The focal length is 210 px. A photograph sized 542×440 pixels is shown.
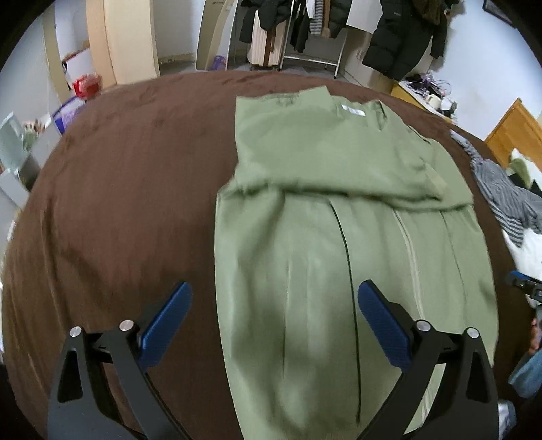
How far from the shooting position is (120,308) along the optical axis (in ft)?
0.536

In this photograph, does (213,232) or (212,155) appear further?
(212,155)

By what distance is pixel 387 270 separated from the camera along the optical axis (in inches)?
8.92

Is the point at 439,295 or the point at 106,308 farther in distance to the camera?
the point at 439,295

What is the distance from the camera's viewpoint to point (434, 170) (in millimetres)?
303

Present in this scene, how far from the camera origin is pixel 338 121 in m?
0.336

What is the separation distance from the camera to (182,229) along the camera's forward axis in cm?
23.2

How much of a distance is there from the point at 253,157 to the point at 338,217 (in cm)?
13.8

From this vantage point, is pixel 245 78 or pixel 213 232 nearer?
pixel 213 232

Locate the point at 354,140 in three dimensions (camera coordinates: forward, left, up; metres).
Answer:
(0.310, -0.137, 0.139)

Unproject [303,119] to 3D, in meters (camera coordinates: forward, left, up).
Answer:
(0.332, -0.054, 0.184)

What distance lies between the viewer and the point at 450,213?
11.83 inches

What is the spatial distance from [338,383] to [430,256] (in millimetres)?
221

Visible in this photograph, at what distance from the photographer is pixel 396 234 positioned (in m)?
0.257

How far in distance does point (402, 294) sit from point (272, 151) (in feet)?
0.851

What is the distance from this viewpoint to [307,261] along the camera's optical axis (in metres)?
0.226

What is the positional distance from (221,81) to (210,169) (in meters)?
0.294
